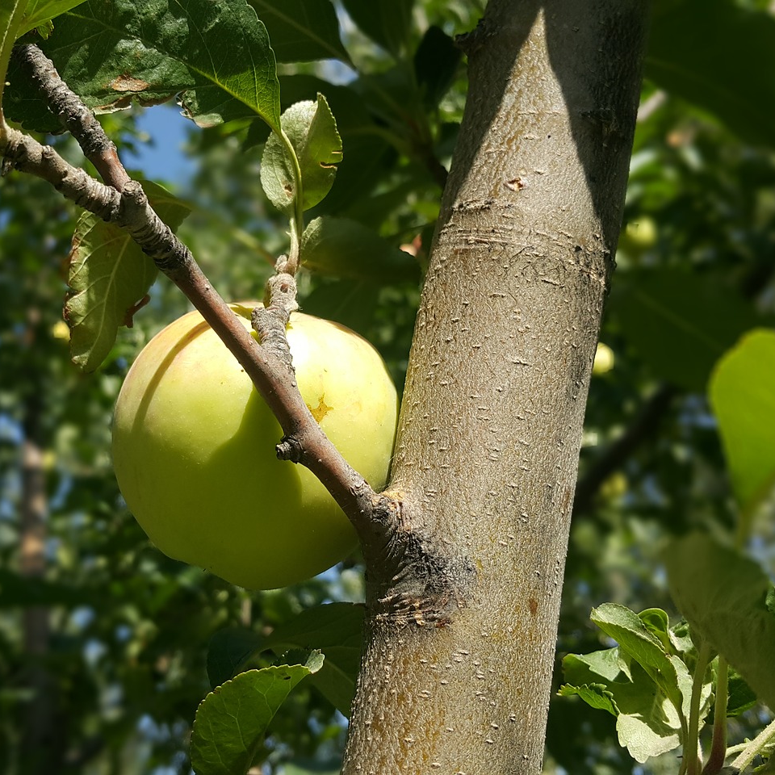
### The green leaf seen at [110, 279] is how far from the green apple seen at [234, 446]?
It comes to 6.2cm.

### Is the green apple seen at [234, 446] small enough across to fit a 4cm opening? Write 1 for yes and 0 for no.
0

